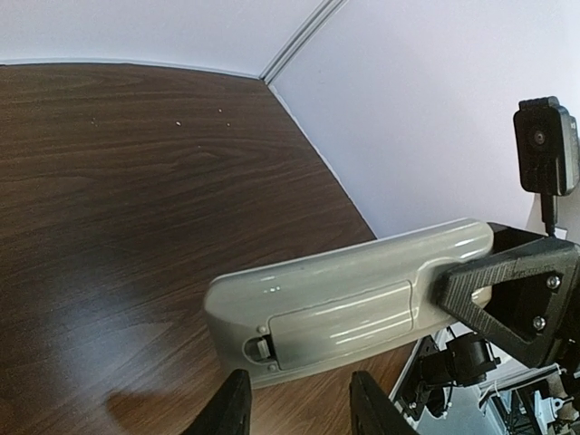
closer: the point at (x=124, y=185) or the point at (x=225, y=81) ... The point at (x=124, y=185).
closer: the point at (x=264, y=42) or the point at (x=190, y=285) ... The point at (x=190, y=285).
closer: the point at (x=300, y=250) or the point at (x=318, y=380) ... The point at (x=318, y=380).
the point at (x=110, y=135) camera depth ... 340 millimetres.
